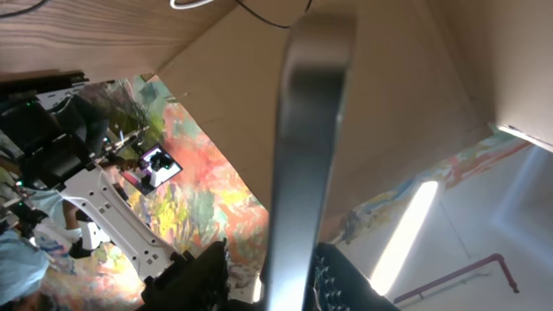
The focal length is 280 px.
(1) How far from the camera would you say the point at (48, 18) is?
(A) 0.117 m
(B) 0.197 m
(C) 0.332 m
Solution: C
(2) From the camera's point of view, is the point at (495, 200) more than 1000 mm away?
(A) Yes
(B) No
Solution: A
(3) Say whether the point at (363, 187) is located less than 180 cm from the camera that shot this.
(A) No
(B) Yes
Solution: B
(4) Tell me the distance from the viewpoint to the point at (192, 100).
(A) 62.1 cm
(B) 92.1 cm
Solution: B
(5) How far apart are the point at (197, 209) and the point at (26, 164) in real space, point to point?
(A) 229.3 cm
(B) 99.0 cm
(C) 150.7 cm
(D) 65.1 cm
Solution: A
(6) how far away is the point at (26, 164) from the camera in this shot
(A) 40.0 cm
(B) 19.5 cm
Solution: A
